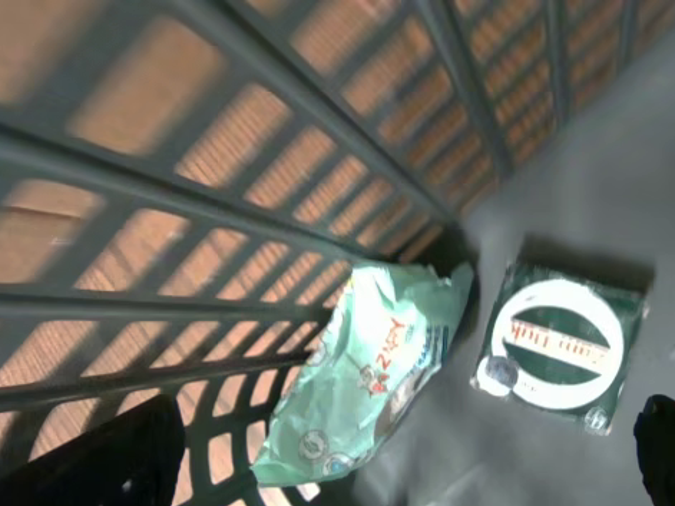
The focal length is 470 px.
What is the forward (approach-axis) distance from the jaw tips to the green wipes packet at x=374, y=363?
Answer:
9.5 centimeters
Must the end effector translate rightward to align with the green wipes packet at x=374, y=363?
Answer:
No
